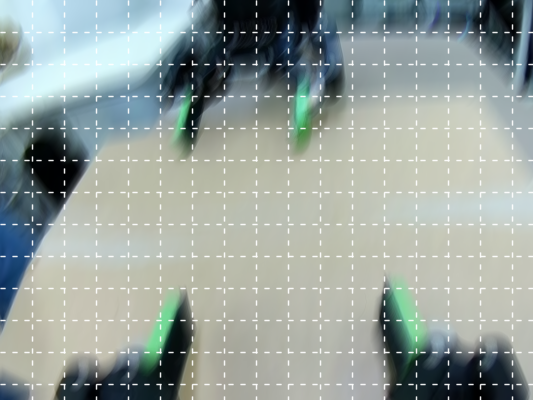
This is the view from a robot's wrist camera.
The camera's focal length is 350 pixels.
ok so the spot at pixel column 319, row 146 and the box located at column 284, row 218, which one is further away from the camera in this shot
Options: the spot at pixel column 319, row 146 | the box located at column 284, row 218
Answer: the spot at pixel column 319, row 146
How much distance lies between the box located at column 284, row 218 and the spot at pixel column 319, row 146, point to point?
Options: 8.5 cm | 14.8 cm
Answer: 8.5 cm
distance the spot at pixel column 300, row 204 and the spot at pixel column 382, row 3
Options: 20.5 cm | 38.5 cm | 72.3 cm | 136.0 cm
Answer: 136.0 cm
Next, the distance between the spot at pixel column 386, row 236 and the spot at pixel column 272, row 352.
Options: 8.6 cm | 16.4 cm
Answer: 8.6 cm
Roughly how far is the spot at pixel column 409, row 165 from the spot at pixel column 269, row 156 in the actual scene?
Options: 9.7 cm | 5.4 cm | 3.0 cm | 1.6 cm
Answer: 9.7 cm
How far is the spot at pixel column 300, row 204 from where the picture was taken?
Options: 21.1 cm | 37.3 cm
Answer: 21.1 cm
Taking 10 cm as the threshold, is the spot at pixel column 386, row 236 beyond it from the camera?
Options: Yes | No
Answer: Yes
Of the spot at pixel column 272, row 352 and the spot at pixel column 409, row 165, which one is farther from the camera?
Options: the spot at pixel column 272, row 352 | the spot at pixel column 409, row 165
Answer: the spot at pixel column 409, row 165
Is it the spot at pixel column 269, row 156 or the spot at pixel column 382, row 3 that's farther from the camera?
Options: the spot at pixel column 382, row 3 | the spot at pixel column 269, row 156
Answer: the spot at pixel column 382, row 3
